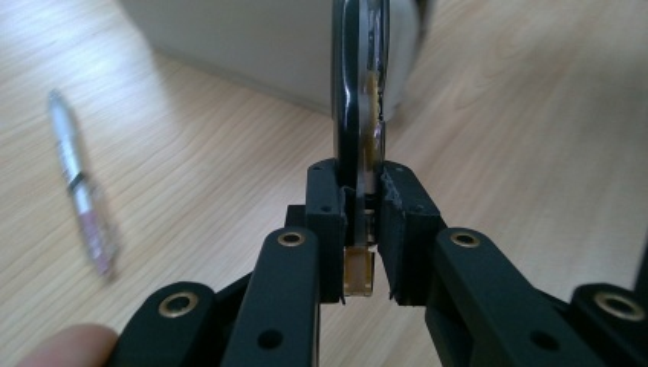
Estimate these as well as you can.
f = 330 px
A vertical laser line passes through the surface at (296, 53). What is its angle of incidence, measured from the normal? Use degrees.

81°

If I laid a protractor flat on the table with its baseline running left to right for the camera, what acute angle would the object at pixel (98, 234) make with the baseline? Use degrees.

58°

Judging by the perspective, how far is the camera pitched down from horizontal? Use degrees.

57°

